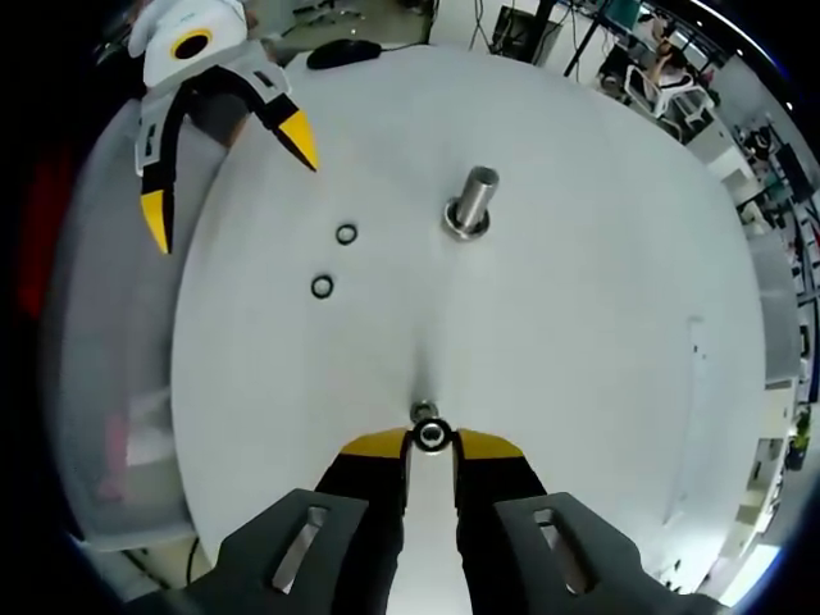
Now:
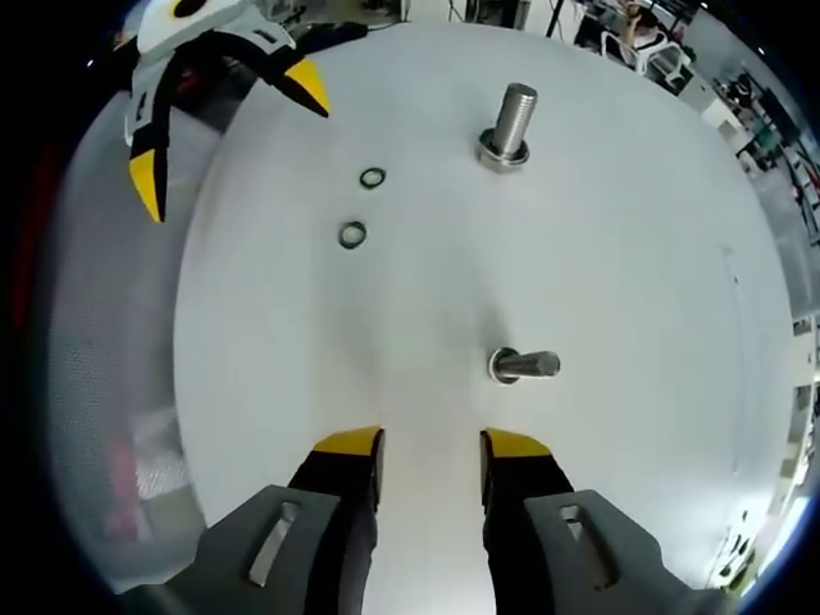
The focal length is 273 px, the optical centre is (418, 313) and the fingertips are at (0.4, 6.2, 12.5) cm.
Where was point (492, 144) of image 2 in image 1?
[455, 217]
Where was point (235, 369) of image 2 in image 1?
[222, 382]
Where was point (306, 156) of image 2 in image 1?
[293, 201]
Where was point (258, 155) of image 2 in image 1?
[253, 189]
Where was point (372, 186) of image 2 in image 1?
[345, 242]
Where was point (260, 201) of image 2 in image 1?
[251, 238]
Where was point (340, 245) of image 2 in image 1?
[312, 294]
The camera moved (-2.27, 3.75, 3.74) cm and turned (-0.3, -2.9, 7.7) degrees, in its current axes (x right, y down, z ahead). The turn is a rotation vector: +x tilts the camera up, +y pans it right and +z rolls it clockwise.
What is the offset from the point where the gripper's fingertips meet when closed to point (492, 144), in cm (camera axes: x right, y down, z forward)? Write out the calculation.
Same point in image 1: (455, 217)
Lens distortion: too large to triangulate
Depth ≈ 15.4 cm
Right of the camera ≈ 5.0 cm
Down from the camera ≈ -11.4 cm
From the fingertips = (right, down, depth) - fingertips = (5.0, -11.4, 15.4) - (0.4, 6.2, 12.5) = (4.6, -17.6, 2.9) cm
Between the fingers? no
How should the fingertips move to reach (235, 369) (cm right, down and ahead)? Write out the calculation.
Same point in image 1: (222, 382)
Lens distortion: too large to triangulate
Depth ≈ 14.3 cm
Right of the camera ≈ -11.7 cm
Down from the camera ≈ 3.6 cm
From the fingertips = (right, down, depth) - fingertips = (-11.7, 3.6, 14.3) - (0.4, 6.2, 12.5) = (-12.1, -2.6, 1.8) cm
Between the fingers? no
